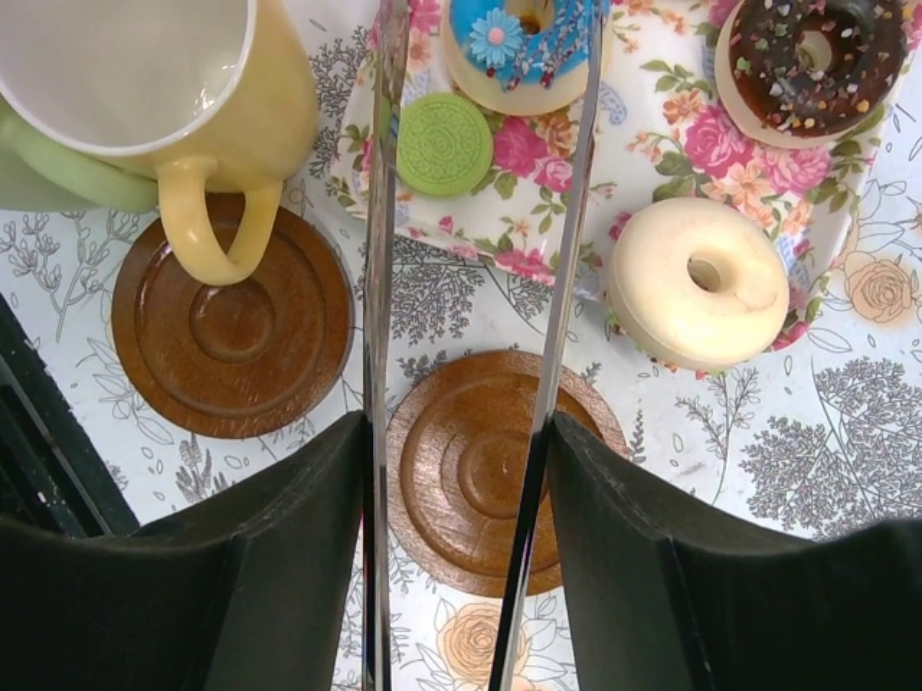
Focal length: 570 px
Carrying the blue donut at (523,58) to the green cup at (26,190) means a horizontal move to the left in the frame.
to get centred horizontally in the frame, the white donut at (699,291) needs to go left.
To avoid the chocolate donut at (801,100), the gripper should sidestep left.
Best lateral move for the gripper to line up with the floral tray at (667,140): right.
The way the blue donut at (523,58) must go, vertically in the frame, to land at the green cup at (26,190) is down.
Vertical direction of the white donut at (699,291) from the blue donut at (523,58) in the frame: down
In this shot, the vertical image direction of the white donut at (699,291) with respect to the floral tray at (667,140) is down.
